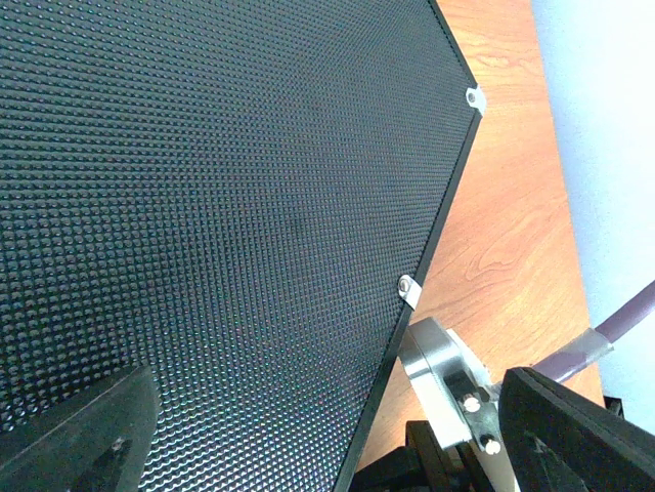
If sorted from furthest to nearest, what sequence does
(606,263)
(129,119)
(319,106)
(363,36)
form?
(606,263)
(363,36)
(319,106)
(129,119)

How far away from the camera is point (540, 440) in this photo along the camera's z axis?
0.078 m

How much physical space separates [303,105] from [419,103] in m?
0.076

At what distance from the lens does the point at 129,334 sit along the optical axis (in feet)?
0.329

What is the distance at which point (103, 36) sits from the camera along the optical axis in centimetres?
10.6

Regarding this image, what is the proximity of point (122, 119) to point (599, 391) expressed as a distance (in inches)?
27.13

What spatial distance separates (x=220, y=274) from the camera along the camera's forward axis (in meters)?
0.120

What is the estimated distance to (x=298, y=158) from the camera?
145 millimetres

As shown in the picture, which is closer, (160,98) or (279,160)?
(160,98)

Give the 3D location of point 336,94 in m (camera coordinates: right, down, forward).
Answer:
(0.005, -0.062, 0.162)

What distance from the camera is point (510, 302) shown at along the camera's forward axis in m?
0.374

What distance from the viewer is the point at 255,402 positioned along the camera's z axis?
0.125 meters

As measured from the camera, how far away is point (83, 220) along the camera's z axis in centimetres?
9.6

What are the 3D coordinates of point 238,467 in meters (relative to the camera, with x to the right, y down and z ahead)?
(-0.025, 0.065, 0.118)

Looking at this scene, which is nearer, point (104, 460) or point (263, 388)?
point (104, 460)

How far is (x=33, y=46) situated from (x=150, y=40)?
1.18 inches

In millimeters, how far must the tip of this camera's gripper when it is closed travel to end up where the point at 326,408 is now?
52

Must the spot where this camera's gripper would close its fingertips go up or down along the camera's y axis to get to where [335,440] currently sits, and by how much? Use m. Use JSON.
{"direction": "down", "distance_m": 0.033}

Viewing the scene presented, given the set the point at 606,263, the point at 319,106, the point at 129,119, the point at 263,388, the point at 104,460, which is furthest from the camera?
the point at 606,263

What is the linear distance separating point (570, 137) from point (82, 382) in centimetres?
69.3

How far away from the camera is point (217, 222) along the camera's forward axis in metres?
0.121

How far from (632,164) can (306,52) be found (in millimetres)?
597

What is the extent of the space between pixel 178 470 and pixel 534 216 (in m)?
0.432

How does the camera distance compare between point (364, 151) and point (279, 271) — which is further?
point (364, 151)

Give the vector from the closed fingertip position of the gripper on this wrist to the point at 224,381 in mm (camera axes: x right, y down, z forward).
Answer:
(-30, 5, 23)

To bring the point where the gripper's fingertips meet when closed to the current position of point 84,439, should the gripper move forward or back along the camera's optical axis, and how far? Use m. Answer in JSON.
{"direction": "back", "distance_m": 0.026}

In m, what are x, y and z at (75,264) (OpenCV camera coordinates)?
(-0.059, 0.004, 0.094)
